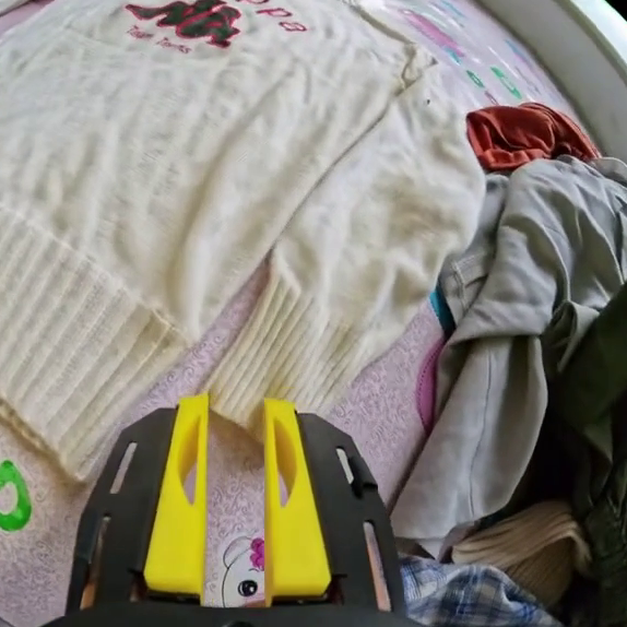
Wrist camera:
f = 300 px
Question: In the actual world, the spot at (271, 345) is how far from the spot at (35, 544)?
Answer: 20.9 centimeters

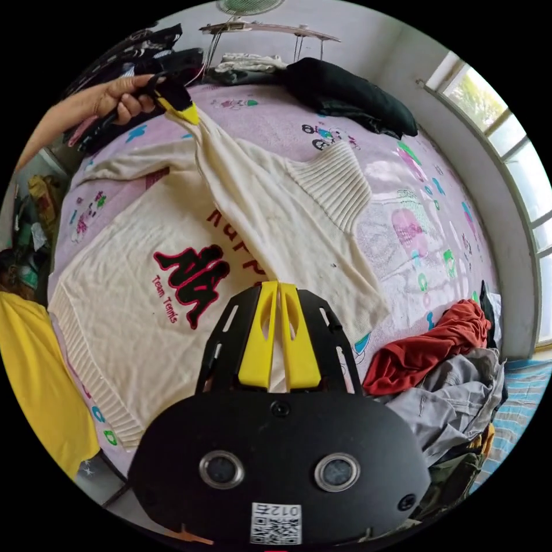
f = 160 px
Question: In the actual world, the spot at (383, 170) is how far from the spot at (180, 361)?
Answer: 62.9 centimeters

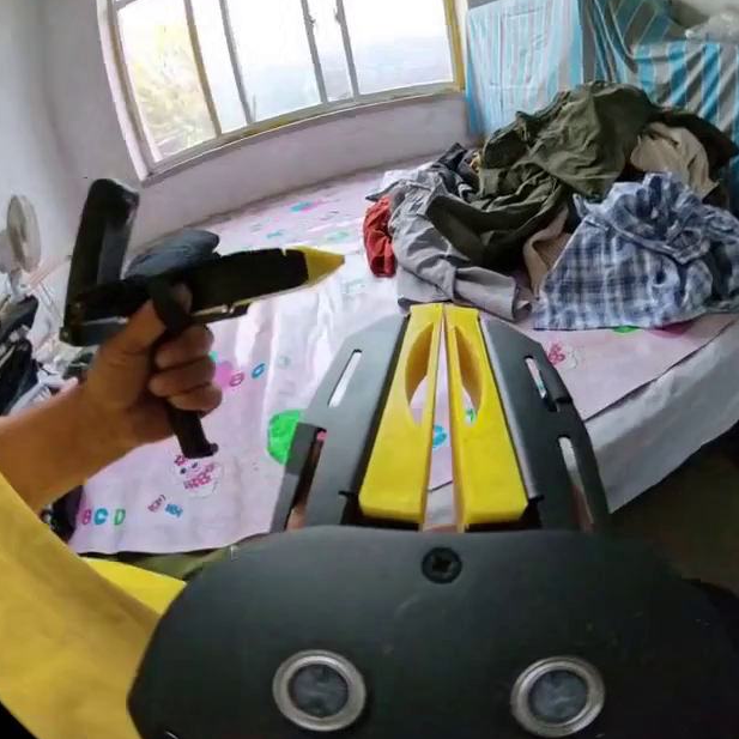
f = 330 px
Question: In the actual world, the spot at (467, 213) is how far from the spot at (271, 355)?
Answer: 47.3 centimeters

